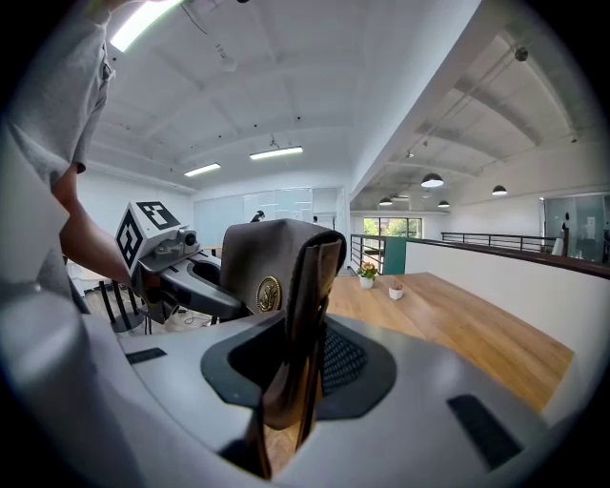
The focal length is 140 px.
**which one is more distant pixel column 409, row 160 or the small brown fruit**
no small brown fruit in this image

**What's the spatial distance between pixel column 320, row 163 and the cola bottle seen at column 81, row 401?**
no cola bottle in view

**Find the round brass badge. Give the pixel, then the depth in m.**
column 271, row 294, 0.12 metres

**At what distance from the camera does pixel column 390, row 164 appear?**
3.96 metres

